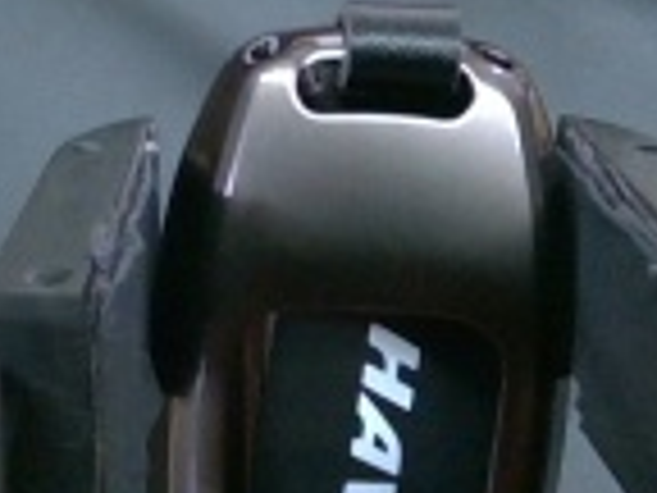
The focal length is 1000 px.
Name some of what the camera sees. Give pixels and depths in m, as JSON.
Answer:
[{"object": "glossy black car key fob", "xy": [367, 280], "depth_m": 0.085}]

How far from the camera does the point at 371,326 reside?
8.5cm

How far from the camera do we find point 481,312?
0.086m

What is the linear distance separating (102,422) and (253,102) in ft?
0.104

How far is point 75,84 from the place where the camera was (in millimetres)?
157

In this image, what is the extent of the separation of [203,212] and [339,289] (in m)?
0.014

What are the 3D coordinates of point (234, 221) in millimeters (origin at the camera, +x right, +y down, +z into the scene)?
(-8, -2, 86)

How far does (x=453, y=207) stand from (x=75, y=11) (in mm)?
95

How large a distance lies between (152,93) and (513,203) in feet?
0.277

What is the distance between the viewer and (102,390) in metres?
0.072

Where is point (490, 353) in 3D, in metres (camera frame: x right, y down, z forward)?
(0.013, 0.009, 0.086)

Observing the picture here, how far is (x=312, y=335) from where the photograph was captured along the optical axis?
8.5 centimetres

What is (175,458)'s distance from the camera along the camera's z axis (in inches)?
3.46

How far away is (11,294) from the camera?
68 mm

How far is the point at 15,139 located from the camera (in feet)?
0.508
